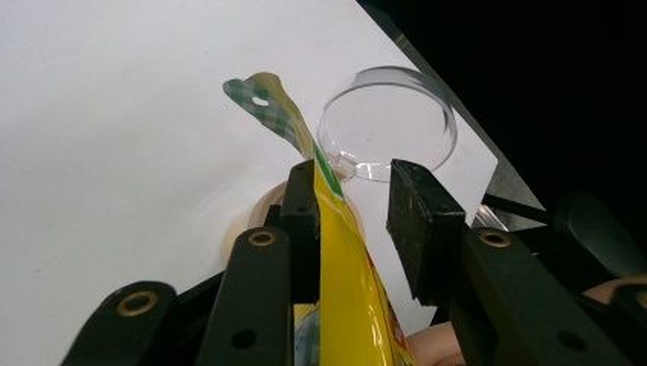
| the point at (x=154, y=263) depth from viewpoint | 24.5 centimetres. |
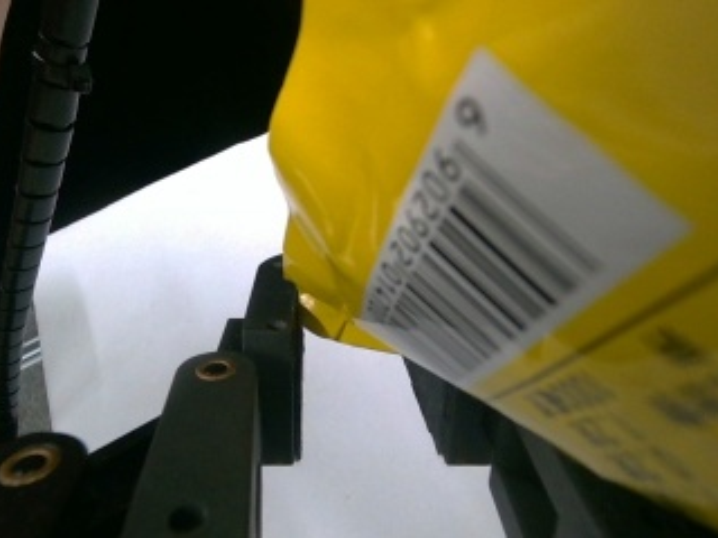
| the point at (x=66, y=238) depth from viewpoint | 34.4 centimetres. |
